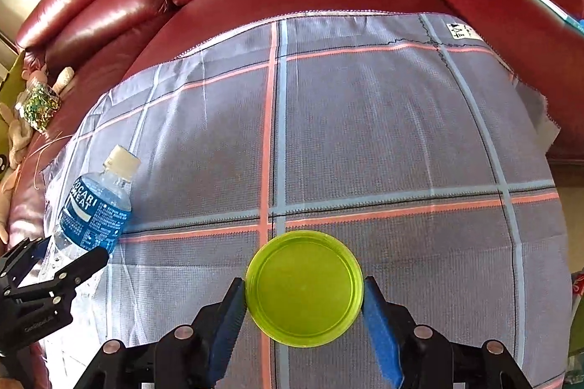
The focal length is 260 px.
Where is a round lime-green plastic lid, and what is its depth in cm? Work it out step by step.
Position in the image: (304, 281)
Endpoints: (304, 230), (304, 347)
Size in the image = 347 − 230 = 117 px
Real size ≈ 5.5 cm
Depth = focal length × real size / size in the image = 260 × 5.5 / 117 = 12.2 cm
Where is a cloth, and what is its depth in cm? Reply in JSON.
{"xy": [387, 134], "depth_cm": 17.1}
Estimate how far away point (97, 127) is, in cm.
26.7
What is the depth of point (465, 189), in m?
0.149
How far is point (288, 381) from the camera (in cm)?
13.8
